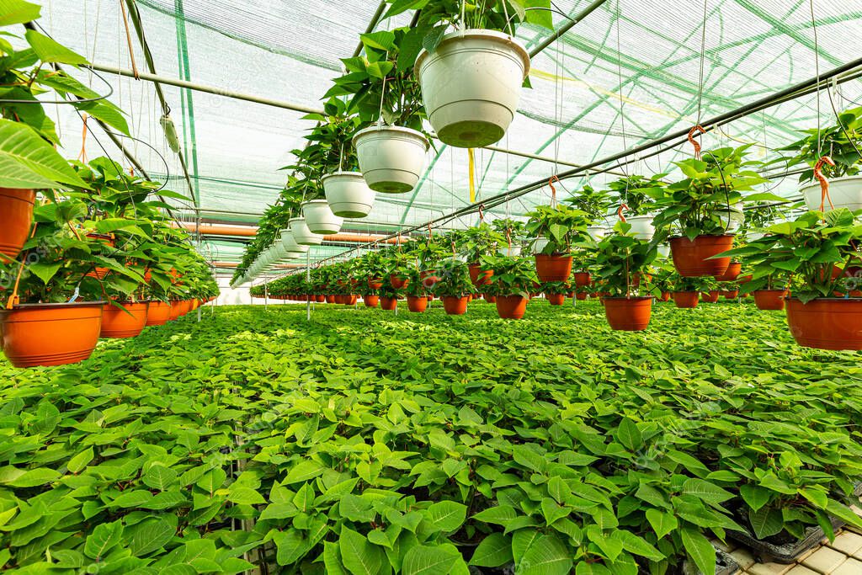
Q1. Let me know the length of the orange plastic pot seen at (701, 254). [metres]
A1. Around 0.22 metres long.

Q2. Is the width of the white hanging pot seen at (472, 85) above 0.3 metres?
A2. No

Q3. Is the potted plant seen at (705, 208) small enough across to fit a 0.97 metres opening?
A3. Yes

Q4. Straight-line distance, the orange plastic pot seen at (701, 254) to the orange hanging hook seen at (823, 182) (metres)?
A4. Looks like 0.40 metres.

